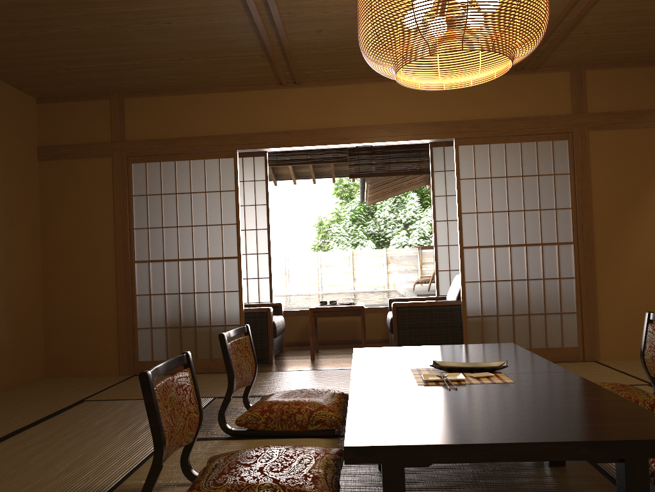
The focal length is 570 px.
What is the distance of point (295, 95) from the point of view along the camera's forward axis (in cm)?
496

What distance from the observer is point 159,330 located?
859 centimetres

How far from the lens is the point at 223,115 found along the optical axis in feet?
16.4

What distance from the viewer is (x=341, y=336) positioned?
6.57m

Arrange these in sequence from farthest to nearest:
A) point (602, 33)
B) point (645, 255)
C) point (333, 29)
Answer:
point (645, 255) → point (602, 33) → point (333, 29)

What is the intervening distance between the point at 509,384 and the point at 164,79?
3.78m

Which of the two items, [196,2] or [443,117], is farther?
[443,117]

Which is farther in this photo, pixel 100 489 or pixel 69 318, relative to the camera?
pixel 69 318

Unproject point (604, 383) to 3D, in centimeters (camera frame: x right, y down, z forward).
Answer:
(155, 70, 317)

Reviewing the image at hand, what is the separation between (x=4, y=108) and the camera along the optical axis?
463 cm

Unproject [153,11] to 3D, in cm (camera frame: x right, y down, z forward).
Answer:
(-108, -152, 351)

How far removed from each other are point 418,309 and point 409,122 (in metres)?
1.67

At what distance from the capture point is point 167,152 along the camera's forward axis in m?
5.01

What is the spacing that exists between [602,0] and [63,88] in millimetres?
4199

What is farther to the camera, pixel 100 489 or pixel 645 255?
pixel 645 255

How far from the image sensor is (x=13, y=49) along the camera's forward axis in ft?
13.1

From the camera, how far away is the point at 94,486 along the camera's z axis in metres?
2.36

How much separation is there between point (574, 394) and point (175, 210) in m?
7.37

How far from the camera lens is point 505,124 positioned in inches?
190

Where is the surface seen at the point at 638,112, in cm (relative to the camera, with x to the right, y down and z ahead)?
(261, -122, 476)

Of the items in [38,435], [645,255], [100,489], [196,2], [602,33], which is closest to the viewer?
[100,489]

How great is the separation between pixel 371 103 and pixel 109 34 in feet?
7.09

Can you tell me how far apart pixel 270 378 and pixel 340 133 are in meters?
2.15
